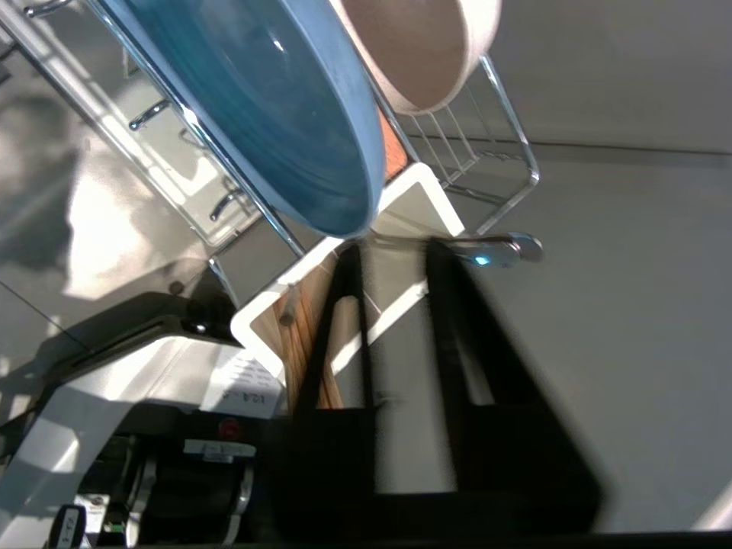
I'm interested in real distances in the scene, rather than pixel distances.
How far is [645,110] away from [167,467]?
0.71 meters

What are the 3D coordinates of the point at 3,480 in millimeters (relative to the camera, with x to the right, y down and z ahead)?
(-449, 255, 598)

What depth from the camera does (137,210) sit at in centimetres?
80.9

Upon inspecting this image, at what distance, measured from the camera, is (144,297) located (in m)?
0.85

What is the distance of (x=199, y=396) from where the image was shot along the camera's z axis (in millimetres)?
660

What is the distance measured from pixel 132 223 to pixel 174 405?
0.33 metres

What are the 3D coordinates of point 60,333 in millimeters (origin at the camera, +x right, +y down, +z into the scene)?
(-511, 99, 814)

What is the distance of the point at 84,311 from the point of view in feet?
2.69

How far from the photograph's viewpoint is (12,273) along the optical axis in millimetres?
763

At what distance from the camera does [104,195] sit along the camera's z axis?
78.2cm

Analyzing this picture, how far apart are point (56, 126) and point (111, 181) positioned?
105mm

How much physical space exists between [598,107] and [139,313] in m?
0.77

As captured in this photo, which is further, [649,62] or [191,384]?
[191,384]

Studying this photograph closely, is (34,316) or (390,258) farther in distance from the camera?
(34,316)

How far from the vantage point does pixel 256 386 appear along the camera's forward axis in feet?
2.25

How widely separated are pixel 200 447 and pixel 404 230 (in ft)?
1.67

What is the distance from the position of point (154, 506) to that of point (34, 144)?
0.56 meters

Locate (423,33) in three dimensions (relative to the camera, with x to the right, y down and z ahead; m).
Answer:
(0.034, -0.144, 0.297)

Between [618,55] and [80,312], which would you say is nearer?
[618,55]

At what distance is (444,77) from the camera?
0.29 m

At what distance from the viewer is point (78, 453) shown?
24.04 inches
